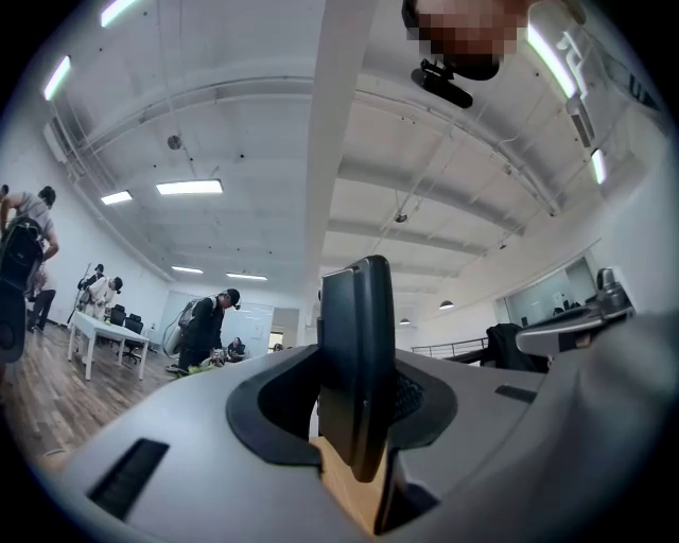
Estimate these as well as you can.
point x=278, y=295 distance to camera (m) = 5.99
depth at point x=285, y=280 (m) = 6.23
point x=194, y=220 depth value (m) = 3.40
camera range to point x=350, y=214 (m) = 3.58
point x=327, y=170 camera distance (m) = 0.96
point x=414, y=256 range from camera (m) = 4.99
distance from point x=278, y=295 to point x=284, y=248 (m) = 2.19
